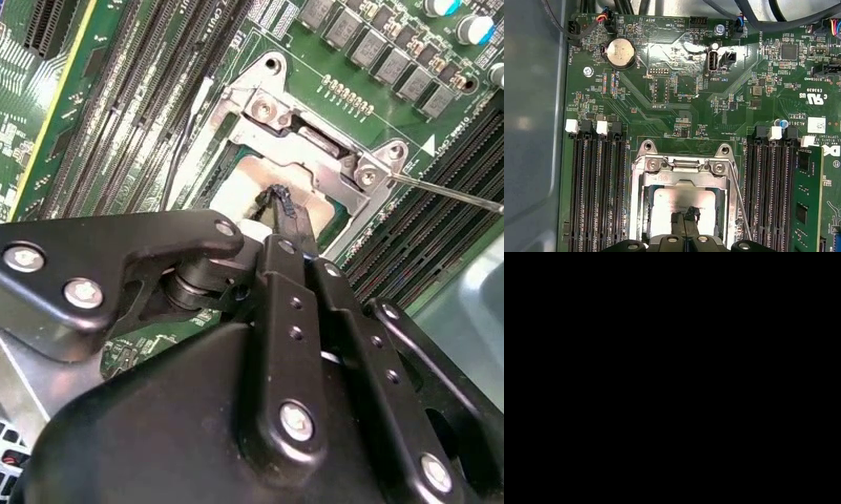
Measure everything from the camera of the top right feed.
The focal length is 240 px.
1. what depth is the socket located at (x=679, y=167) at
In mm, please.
Estimated at 168 mm.
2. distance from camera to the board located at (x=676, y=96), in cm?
Depth: 17.5 cm.
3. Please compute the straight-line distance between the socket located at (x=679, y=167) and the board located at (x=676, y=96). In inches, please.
I'd say 2.0 in.
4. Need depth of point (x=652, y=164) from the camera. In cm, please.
Close to 16.8 cm.
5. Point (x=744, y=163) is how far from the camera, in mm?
Roughly 173 mm.
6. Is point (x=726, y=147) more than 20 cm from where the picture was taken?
no
